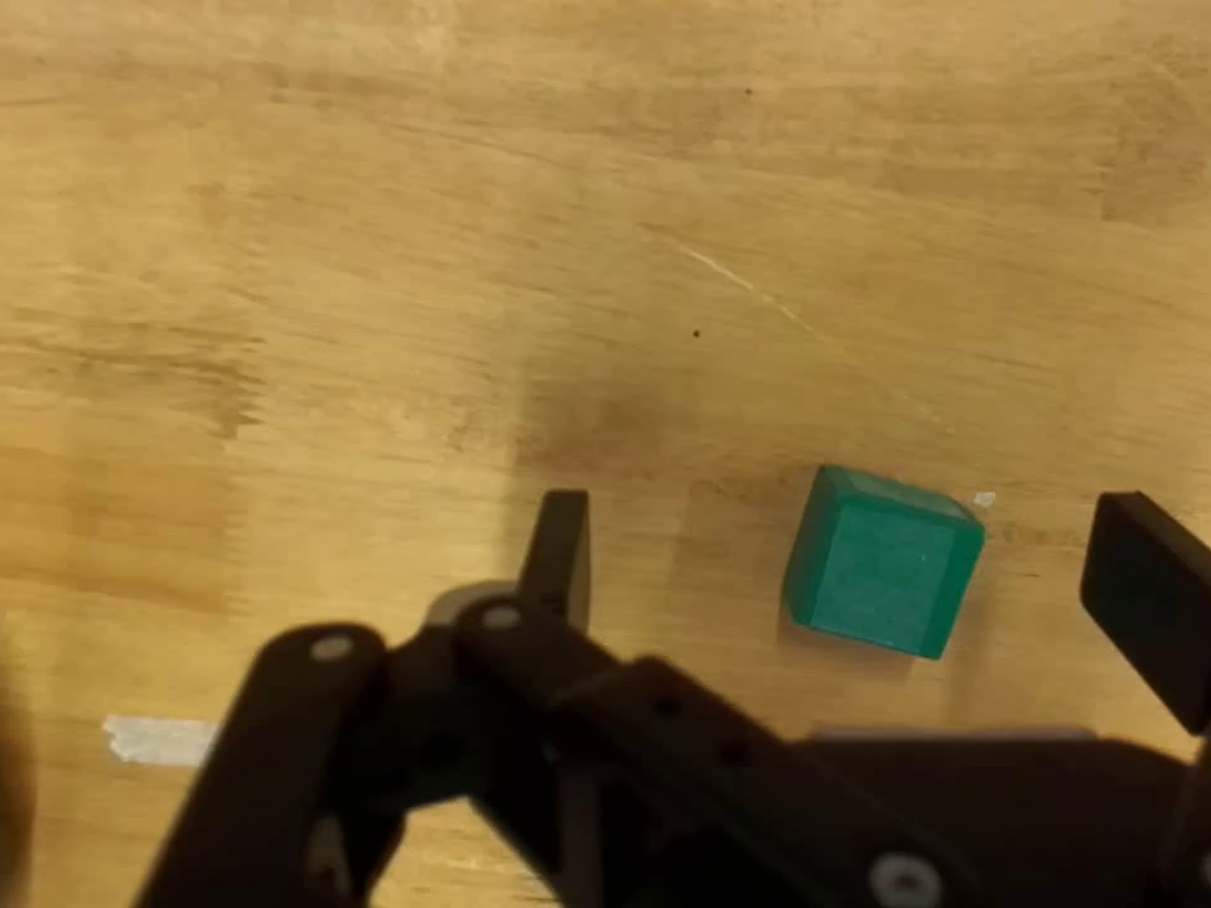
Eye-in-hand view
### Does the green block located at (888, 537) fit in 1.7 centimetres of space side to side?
nope

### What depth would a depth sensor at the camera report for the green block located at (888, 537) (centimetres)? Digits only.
19.6

